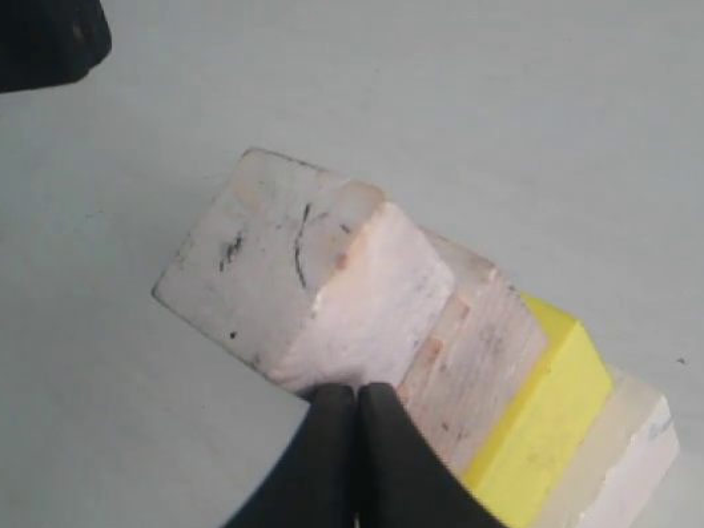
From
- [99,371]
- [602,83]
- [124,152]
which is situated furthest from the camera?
[124,152]

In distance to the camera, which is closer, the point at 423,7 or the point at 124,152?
the point at 423,7

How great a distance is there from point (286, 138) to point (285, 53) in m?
0.094

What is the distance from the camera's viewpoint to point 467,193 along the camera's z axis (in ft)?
1.278

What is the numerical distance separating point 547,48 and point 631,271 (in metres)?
0.166

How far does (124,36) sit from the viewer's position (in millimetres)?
676

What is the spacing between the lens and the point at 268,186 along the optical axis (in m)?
0.134

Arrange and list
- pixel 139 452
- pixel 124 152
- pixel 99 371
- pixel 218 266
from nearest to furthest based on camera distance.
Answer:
pixel 218 266, pixel 139 452, pixel 99 371, pixel 124 152

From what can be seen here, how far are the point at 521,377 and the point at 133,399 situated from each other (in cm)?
32.7

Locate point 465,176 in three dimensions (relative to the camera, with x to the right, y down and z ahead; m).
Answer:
(0.068, -0.053, 0.396)

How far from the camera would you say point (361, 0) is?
52.3 centimetres

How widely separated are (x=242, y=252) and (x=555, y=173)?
0.915 ft

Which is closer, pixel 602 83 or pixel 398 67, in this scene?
pixel 602 83

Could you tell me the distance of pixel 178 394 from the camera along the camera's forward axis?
421mm

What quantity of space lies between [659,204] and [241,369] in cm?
25.4

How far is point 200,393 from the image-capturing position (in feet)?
1.356

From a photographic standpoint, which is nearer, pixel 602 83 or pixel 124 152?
pixel 602 83

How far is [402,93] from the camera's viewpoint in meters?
0.453

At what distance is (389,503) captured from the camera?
0.079 meters

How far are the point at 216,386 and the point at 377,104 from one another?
220 millimetres

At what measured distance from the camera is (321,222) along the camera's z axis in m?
0.123

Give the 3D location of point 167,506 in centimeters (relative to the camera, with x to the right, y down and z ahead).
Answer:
(-10.8, 14.1, 38.6)

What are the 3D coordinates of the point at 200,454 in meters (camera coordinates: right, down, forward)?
(-0.090, 0.113, 0.392)
